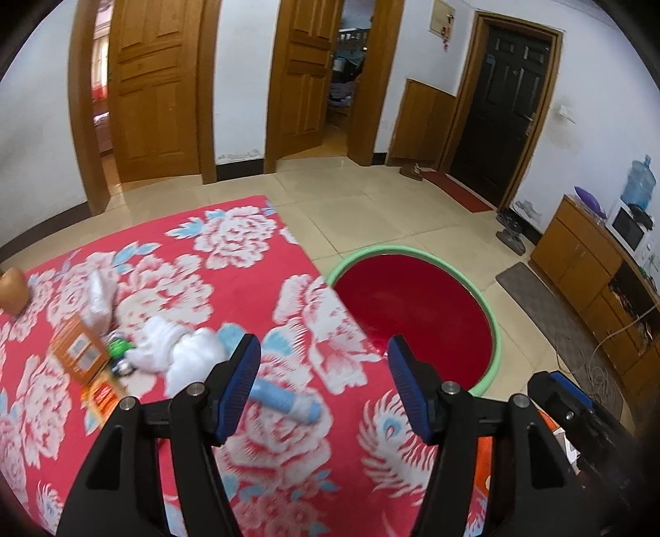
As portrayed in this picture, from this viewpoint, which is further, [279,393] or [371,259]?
[371,259]

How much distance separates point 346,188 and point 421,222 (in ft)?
1.873

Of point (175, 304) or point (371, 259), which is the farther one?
point (371, 259)

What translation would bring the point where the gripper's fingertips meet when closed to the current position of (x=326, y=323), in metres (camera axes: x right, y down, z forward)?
(0.000, 0.013, 0.110)

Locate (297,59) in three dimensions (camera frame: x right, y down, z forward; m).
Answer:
(-0.230, -1.681, 1.463)

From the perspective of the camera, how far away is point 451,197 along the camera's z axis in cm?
196.9

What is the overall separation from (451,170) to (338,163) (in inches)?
54.25

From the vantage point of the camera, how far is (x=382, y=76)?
5.041ft

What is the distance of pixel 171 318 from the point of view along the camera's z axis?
215mm

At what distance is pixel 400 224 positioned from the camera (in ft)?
4.851

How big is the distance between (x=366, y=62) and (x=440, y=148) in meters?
1.235

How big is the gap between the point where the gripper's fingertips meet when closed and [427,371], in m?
0.059

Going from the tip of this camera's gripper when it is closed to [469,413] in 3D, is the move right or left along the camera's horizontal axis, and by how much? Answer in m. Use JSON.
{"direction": "right", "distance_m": 0.044}

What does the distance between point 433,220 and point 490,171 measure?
1.207 metres

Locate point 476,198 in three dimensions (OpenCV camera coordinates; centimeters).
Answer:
(148.4, -74.5, 212.0)

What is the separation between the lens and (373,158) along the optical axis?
2143 mm

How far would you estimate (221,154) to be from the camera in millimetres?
1482

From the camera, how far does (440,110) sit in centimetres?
193.3

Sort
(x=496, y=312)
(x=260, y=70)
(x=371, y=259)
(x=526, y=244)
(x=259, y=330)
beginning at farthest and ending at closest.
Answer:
1. (x=526, y=244)
2. (x=260, y=70)
3. (x=496, y=312)
4. (x=371, y=259)
5. (x=259, y=330)

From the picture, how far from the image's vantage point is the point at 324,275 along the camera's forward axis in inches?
42.64

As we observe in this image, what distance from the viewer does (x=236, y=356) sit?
0.319 ft

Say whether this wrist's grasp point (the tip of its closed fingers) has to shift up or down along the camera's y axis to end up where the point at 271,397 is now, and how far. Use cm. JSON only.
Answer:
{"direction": "down", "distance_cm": 5.4}

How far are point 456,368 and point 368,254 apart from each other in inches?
8.69

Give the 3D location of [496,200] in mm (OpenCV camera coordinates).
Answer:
(1691, -725, 2043)

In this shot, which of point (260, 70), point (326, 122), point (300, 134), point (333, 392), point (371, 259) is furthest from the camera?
point (326, 122)

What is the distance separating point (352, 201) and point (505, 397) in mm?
1397

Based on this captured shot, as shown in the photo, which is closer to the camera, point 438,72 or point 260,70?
point 260,70
